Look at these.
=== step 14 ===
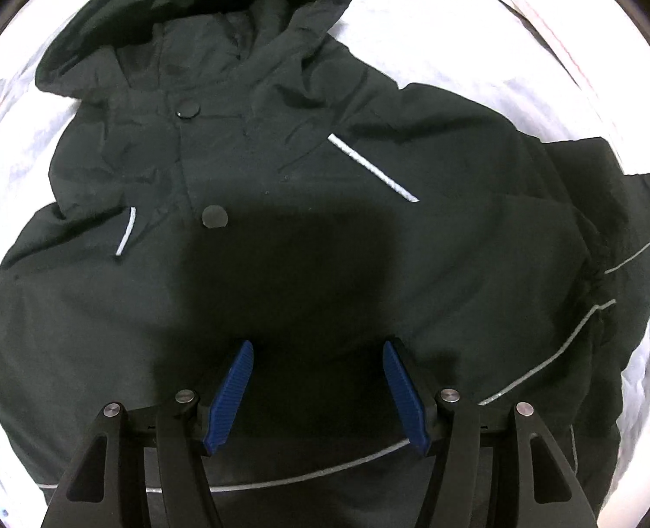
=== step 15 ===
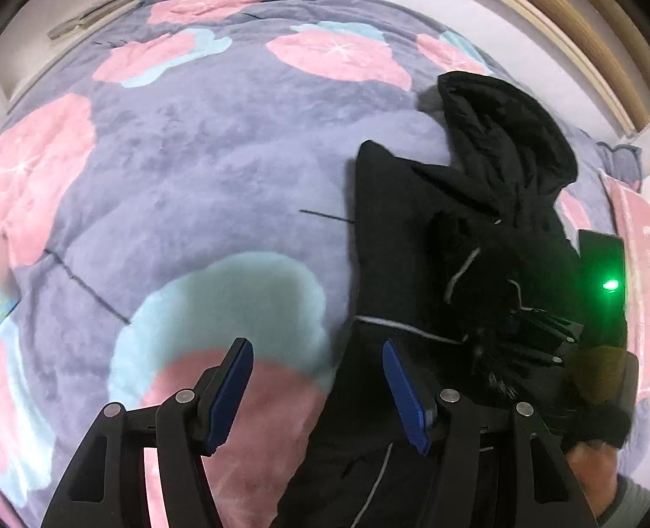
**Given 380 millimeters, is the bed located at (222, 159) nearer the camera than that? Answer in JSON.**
{"answer": true}

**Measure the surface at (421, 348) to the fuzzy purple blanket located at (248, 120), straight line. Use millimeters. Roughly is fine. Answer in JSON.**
{"answer_mm": 264}

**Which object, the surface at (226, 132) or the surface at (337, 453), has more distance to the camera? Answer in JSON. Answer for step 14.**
{"answer": "surface at (226, 132)"}

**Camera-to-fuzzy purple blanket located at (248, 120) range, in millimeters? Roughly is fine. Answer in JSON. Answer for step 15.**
{"answer_mm": 239}

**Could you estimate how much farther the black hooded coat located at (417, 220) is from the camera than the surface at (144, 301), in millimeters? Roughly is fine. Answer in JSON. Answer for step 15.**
{"answer_mm": 56}

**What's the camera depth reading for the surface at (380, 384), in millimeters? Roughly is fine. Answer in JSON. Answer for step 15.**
{"answer_mm": 158}

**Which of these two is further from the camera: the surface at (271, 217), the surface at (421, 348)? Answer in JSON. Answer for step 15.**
{"answer": "surface at (271, 217)"}

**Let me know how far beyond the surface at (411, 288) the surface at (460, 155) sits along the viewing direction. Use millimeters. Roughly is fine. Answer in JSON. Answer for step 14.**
{"answer_mm": 23}

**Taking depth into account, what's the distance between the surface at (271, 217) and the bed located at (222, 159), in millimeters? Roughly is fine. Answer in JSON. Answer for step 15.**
{"answer_mm": 78}

